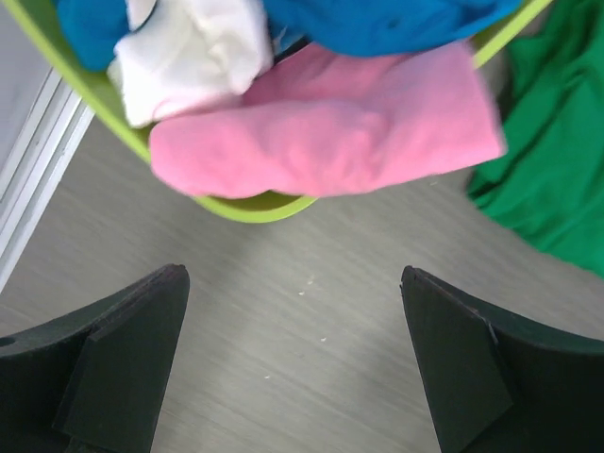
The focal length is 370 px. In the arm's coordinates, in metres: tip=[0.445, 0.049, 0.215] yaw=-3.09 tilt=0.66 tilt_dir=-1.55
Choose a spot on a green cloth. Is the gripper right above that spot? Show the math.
Green cloth: pixel (542, 191)
Going straight down, the gripper lands at: (292, 219)
Error right in the image ≈ 0.204 m
Error up in the image ≈ 0.016 m
Image right, in the arm's axes = (cos(yaw), sin(yaw)) = (cos(-3.09), sin(-3.09)) = (-0.999, -0.052)
Image up, in the arm's axes = (-sin(yaw), cos(yaw)) = (0.052, -0.999)
Move = error right × image right + error up × image up = 0.204 × (-0.999, -0.052) + 0.016 × (0.052, -0.999) = (-0.203, -0.027) m
Goal = tip + move = (0.445, 0.049) + (-0.203, -0.027) = (0.242, 0.022) m
Length of the move = √((-0.203)² + (-0.027)²) = 0.205 m
Lined up (within 0.02 m)? 0.205 ≥ 0.02, so no
